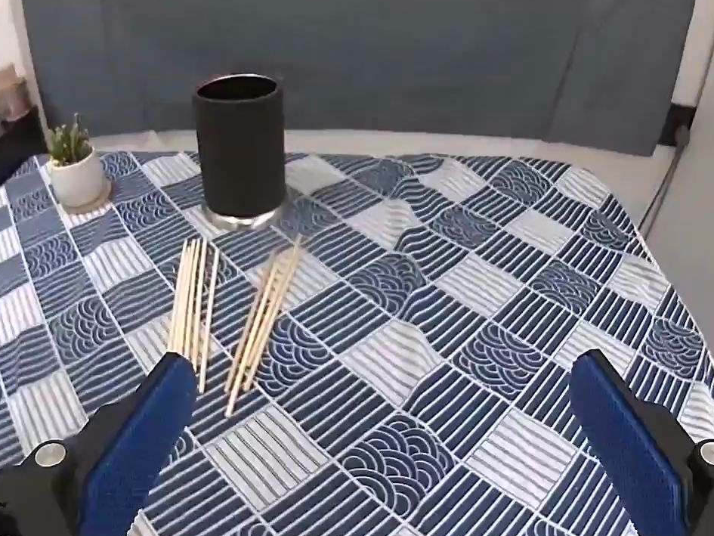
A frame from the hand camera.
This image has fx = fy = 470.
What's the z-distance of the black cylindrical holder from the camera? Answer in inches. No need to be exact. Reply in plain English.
It's about 18 inches away.
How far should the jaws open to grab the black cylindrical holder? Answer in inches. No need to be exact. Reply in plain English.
Just about 4 inches.
